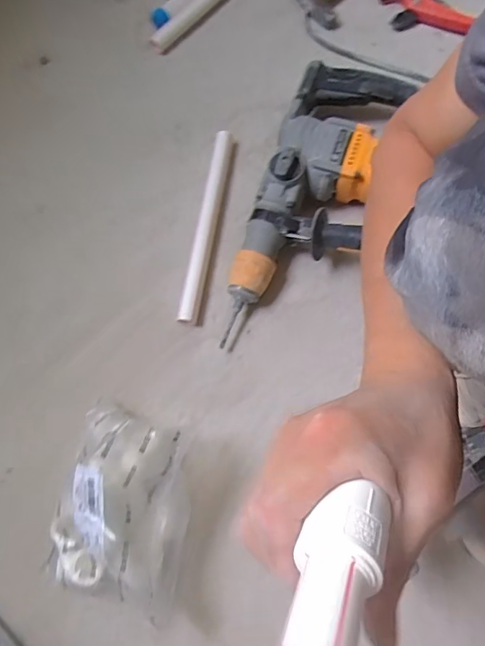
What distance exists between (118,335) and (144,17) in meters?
0.554

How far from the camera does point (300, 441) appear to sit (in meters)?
0.210

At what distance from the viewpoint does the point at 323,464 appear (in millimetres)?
198

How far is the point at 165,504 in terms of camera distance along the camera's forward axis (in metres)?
0.482

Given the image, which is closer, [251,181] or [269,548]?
[269,548]

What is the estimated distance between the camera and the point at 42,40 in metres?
0.762

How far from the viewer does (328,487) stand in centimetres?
19.9

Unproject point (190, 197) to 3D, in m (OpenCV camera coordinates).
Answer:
(-0.078, -0.191, 0.699)

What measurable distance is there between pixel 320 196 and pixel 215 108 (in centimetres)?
23.9

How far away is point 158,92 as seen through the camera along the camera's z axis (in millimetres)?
732

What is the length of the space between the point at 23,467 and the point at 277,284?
0.401 metres

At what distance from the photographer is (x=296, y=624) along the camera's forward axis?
160 mm

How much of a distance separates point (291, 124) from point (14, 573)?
663 millimetres

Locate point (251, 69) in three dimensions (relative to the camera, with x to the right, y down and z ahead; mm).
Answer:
(15, -415, 744)

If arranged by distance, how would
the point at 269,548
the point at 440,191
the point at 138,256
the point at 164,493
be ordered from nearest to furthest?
the point at 440,191, the point at 269,548, the point at 164,493, the point at 138,256

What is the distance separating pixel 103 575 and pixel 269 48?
795 millimetres

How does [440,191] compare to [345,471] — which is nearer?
[440,191]

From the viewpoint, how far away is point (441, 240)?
159 millimetres

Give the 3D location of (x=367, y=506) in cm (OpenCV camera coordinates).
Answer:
(5.3, 7.7, 19.2)

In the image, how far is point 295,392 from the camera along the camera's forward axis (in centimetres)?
59.6

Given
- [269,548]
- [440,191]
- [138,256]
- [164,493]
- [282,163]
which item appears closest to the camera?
[440,191]

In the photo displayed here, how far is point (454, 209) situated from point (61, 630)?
0.598m
